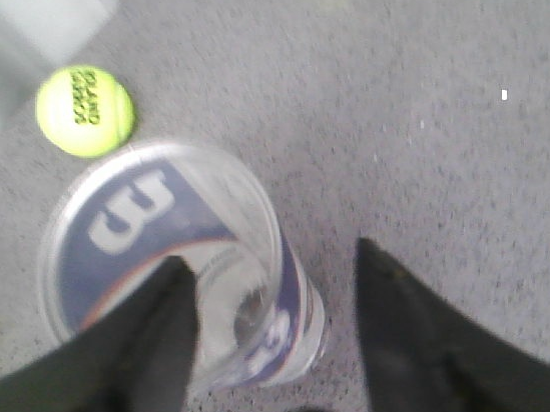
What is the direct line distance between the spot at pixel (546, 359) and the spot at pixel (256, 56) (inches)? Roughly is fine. 12 in
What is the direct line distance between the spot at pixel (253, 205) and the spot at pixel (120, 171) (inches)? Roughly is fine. 2 in
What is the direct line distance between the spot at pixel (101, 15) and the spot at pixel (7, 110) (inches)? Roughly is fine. 5 in
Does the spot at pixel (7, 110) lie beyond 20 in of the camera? no
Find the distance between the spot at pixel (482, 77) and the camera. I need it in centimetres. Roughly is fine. 36 cm
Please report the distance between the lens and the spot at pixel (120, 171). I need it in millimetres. 170 mm
